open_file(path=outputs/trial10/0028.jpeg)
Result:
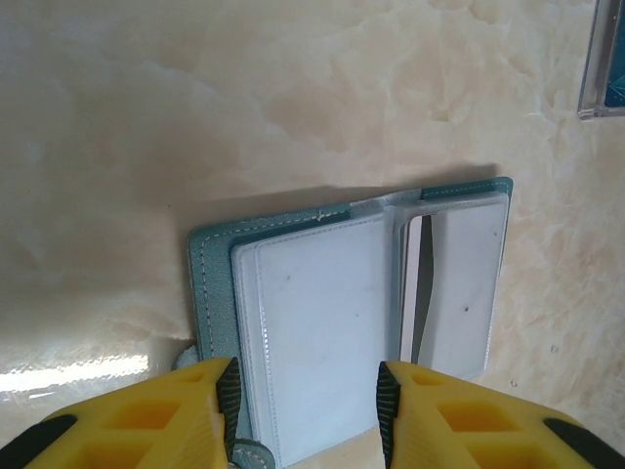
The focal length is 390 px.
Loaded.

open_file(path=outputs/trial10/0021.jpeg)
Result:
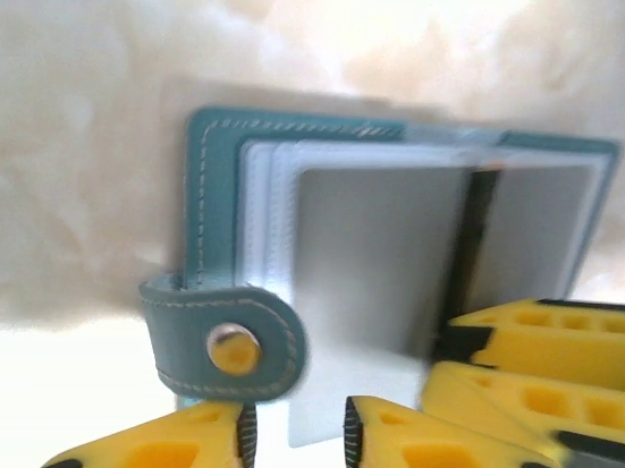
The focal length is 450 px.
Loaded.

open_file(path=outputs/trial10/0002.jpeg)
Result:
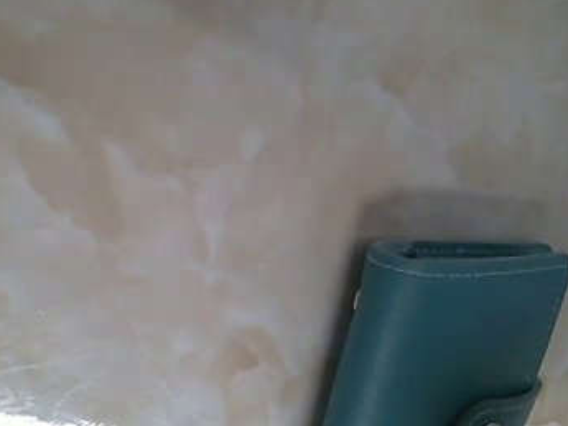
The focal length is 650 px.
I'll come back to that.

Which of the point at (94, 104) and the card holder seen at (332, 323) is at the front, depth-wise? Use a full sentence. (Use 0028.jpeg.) Depth-wise, of the point at (94, 104) and the card holder seen at (332, 323), the nearer is the point at (94, 104).
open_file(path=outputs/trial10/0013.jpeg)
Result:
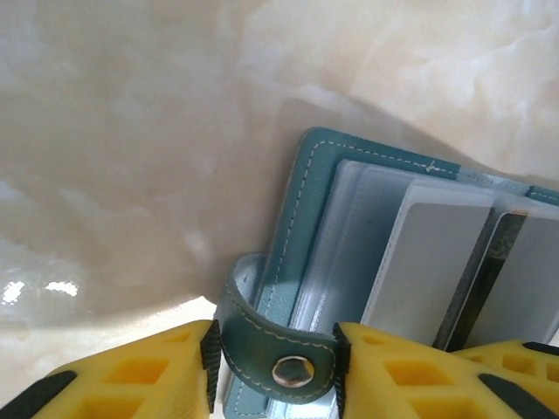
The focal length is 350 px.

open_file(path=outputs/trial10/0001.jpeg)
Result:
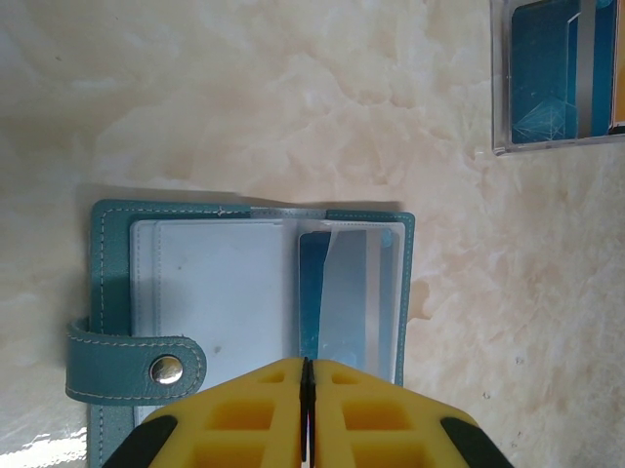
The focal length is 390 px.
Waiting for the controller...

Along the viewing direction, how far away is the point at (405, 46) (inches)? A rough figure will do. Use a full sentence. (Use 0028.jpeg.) The image puts the point at (405, 46) at a depth of 6 inches.
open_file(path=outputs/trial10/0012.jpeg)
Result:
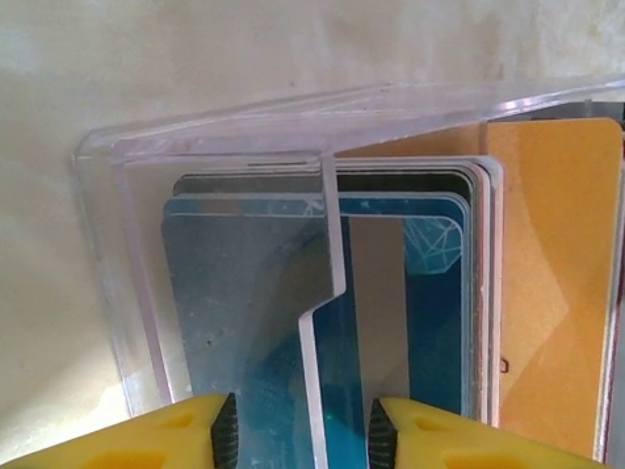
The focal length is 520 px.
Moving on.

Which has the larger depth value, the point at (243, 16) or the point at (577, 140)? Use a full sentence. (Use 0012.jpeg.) Given the point at (243, 16) and the point at (577, 140), the farther one from the lens is the point at (243, 16).
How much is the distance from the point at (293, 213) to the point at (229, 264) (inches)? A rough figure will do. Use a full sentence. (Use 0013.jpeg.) The distance of the point at (293, 213) from the point at (229, 264) is about 1 inch.
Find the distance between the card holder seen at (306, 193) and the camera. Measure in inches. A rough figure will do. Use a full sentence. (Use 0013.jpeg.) The image puts the card holder seen at (306, 193) at a depth of 4 inches.
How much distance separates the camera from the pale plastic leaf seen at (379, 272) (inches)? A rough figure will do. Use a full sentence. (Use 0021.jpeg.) Seen from the camera, the pale plastic leaf seen at (379, 272) lies at a depth of 5 inches.
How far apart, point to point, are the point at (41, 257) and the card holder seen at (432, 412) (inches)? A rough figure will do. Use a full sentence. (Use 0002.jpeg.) The Euclidean distance from the point at (41, 257) to the card holder seen at (432, 412) measures 5 inches.
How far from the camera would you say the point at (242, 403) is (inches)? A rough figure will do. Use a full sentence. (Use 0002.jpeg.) The camera sees the point at (242, 403) at a depth of 7 inches.
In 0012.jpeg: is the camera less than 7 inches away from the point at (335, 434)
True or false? True.
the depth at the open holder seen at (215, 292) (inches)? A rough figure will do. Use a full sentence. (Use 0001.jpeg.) Judging by eye, the open holder seen at (215, 292) is 6 inches from the camera.
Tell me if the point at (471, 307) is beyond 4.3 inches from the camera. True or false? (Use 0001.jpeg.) True.
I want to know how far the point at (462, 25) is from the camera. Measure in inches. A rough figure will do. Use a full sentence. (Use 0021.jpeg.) The camera's distance to the point at (462, 25) comes out to 5 inches.
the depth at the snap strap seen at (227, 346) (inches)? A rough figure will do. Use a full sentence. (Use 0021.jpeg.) The snap strap seen at (227, 346) has a depth from the camera of 3 inches.
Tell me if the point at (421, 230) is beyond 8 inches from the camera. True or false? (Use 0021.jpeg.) False.
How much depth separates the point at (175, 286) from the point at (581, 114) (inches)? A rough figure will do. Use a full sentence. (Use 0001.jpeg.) The additional distance from the camera to the point at (581, 114), beyond the point at (175, 286), is 4 inches.
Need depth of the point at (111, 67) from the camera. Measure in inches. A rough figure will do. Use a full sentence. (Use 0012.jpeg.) Judging by eye, the point at (111, 67) is 4 inches from the camera.
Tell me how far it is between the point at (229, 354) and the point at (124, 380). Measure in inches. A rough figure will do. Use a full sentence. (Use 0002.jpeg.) The vector from the point at (229, 354) to the point at (124, 380) has a length of 1 inch.
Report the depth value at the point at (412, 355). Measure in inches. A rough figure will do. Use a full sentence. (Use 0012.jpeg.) In camera coordinates, the point at (412, 355) has a depth of 3 inches.
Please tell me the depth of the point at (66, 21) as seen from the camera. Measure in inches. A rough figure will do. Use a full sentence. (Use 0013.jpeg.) Relative to the camera, the point at (66, 21) sits at a depth of 3 inches.
